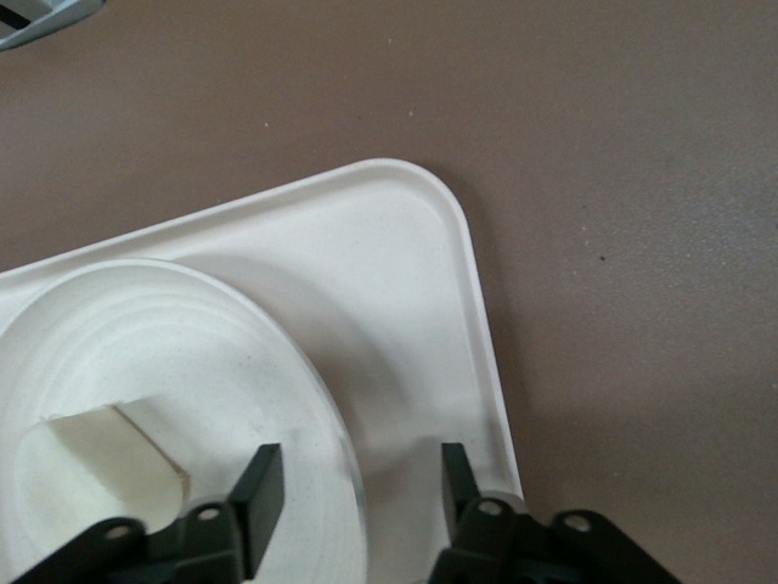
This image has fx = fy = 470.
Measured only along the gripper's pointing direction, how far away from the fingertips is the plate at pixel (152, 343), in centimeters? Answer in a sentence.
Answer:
Along the tool axis, the plate at pixel (152, 343) sits beyond the tool tip by 4.5cm.
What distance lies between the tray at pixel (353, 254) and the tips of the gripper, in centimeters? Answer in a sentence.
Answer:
Distance from the claw tips to the tray at pixel (353, 254) is estimated at 7.7cm.
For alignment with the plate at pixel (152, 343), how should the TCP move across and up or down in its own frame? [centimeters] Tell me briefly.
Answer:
The gripper should go 9.3cm left and 3.3cm up.
